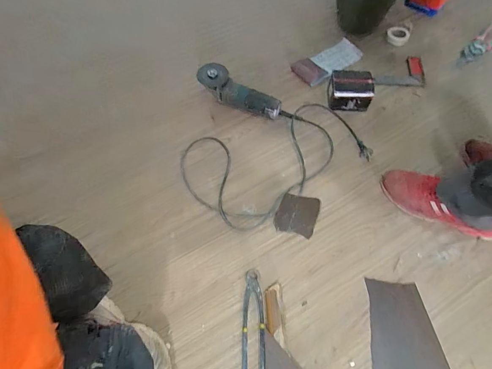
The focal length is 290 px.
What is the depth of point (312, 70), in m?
0.954
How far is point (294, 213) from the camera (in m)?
0.748
